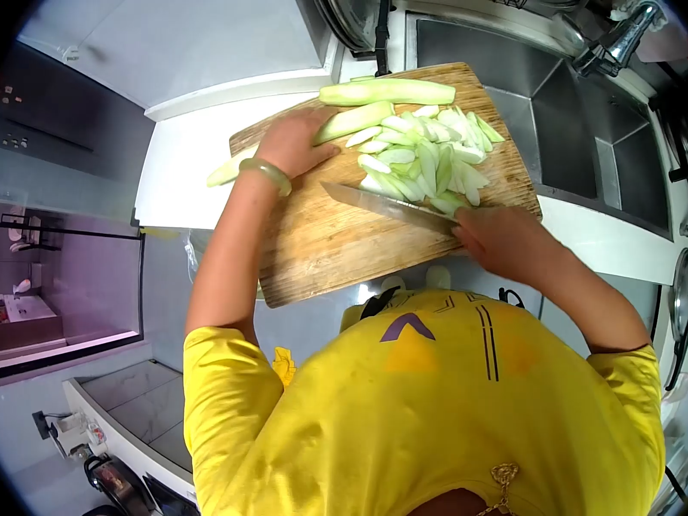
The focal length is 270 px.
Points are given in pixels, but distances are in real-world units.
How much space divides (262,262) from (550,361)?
1.239 ft

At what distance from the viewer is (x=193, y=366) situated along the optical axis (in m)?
0.203

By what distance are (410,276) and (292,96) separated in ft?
3.639

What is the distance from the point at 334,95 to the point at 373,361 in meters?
0.352

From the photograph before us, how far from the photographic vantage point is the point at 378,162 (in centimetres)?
33.6

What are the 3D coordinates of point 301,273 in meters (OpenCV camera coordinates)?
(-0.060, 0.022, 0.372)

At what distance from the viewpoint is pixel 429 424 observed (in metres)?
0.149

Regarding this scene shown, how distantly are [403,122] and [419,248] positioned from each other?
176 mm

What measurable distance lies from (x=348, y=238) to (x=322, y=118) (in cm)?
16.7

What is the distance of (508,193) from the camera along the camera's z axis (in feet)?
1.063

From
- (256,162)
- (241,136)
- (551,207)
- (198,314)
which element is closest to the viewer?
(198,314)

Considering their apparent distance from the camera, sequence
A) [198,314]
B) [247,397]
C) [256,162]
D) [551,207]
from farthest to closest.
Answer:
1. [551,207]
2. [256,162]
3. [198,314]
4. [247,397]

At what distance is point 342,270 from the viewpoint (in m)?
0.364

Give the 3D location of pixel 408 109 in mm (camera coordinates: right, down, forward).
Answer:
(95, -229, 351)

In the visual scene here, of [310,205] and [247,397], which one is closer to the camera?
[247,397]

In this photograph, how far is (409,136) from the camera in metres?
0.323

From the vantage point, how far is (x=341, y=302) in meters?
1.269

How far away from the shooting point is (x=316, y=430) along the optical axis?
16.8cm

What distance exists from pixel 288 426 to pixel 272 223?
0.924 ft

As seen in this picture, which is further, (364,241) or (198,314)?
(364,241)

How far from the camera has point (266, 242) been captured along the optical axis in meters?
0.379

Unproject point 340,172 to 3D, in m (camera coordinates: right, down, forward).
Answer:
(-0.005, -0.123, 0.367)
